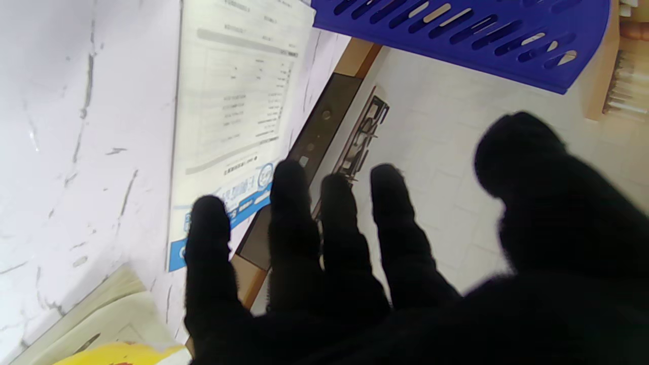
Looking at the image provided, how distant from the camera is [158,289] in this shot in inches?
12.32

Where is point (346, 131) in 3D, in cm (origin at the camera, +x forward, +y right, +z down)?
(59.8, 6.3, -11.2)

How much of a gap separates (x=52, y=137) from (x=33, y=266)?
0.086m

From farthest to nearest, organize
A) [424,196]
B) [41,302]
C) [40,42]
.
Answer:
[424,196]
[41,302]
[40,42]

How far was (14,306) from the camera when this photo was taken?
17.0 cm

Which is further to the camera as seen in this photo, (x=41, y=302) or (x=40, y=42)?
(x=41, y=302)

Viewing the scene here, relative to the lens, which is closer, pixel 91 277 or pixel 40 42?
pixel 40 42

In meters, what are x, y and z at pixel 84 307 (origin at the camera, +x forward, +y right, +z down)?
(0.223, -0.191, 0.102)

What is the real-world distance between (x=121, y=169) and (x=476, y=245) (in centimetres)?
60.1

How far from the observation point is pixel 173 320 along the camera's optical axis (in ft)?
1.228

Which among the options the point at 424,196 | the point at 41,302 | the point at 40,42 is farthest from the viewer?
the point at 424,196

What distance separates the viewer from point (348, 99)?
0.605m

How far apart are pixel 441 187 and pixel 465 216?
0.074 meters

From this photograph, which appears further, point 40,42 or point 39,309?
point 39,309

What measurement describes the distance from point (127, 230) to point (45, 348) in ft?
0.321

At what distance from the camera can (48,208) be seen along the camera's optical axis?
16.9cm

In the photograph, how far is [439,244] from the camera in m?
0.564

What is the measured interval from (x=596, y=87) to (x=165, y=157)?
2.083 feet

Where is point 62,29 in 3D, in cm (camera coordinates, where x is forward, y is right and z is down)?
(14.1, -13.3, -8.0)

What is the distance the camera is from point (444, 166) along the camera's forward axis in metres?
0.568

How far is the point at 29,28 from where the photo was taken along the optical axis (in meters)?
0.128

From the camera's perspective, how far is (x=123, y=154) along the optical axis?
0.205 meters
